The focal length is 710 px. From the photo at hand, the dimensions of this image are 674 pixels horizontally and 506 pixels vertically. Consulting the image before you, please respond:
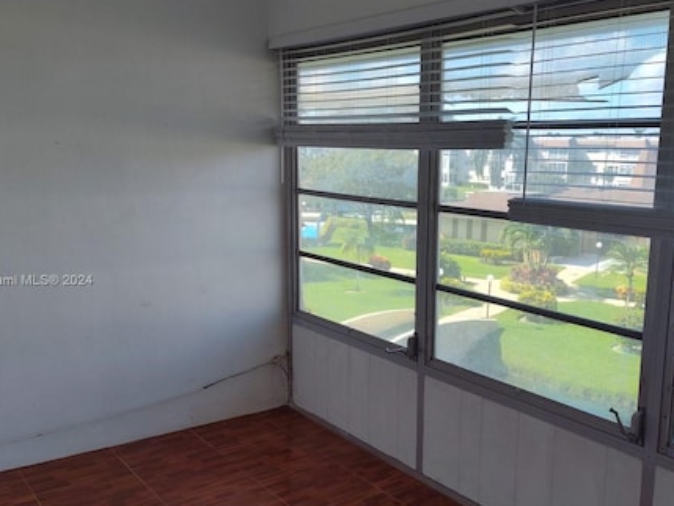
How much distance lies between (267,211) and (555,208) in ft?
7.24

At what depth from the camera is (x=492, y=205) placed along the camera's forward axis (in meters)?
3.10

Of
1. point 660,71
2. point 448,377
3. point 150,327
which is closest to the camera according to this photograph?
point 660,71

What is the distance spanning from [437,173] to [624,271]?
109cm

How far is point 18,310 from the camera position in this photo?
3.74 m

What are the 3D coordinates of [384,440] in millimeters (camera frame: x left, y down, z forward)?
(-257, 1020, 3833)

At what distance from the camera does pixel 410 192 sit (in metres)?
3.59

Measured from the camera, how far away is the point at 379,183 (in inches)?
150

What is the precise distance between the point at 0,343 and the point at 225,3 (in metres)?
2.17

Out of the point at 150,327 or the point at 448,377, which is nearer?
the point at 448,377

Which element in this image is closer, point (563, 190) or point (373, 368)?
point (563, 190)

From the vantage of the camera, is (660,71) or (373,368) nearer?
(660,71)

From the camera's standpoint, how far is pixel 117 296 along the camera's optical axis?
3.99 m

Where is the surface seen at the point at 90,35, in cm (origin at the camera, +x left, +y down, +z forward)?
(124, -110, 378)

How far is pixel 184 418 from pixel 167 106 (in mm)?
1806

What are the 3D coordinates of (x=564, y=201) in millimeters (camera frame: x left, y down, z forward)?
(-857, -192, 2635)

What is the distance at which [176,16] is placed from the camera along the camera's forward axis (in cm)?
400

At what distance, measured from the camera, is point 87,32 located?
3.77 m

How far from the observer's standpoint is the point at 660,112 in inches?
93.0

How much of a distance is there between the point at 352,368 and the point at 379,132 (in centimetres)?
135

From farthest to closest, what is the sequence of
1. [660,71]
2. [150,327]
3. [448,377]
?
[150,327]
[448,377]
[660,71]

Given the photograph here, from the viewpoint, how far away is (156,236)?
407cm

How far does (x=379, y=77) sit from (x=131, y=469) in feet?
7.87
